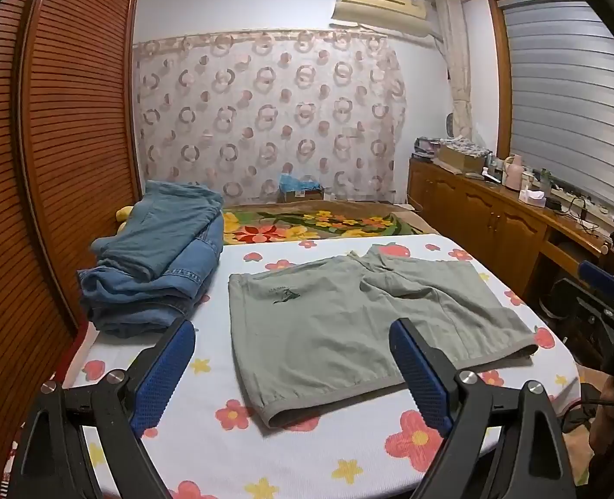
- Can you estimate how far the flowered bed sheet at 298,472 is from pixel 437,48?
[A] 285.1 centimetres [B] 437.9 centimetres
- A
- Which lies at a shorter distance from the camera: the flowered bed sheet at 298,472 or the grey-green shorts at 354,329?
[A] the grey-green shorts [B] the flowered bed sheet
- B
- distance from camera to pixel 412,62?
[A] 86.0 centimetres [B] 41.1 centimetres [C] 179.6 centimetres
- C
